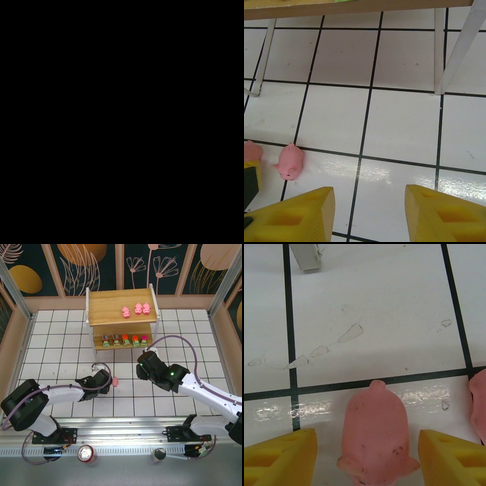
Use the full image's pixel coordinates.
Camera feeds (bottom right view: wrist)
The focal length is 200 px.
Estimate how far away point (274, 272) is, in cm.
12.0
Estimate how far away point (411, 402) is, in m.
0.110
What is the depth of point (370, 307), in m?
0.119
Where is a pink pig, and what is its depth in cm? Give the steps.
Location: (376, 438)
Edges: (341, 443), (408, 426)
Span in pixels = √((408 - 341)² + (443 - 426)²) = 69 px
Actual span ≈ 3.1 cm
Distance = focal length × actual span / span in pixels = 200 × 3.1 / 69 = 9.0 cm
